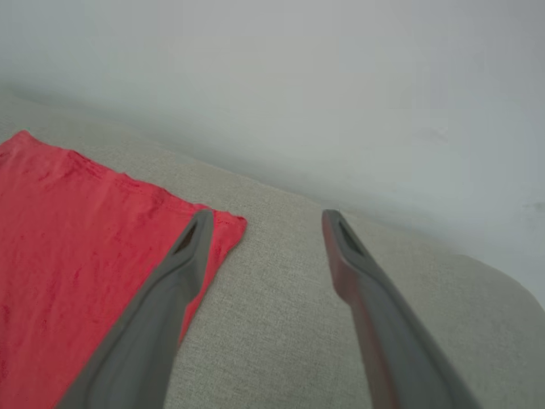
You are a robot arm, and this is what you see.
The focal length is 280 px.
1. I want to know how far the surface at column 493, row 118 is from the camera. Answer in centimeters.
33.8 centimeters
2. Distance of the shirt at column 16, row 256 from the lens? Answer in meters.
0.254 meters
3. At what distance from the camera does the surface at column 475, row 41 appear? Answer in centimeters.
28.8 centimeters
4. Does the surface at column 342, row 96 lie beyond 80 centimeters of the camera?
No
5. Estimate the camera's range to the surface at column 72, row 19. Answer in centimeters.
42.1 centimeters
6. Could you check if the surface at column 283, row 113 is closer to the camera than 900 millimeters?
Yes
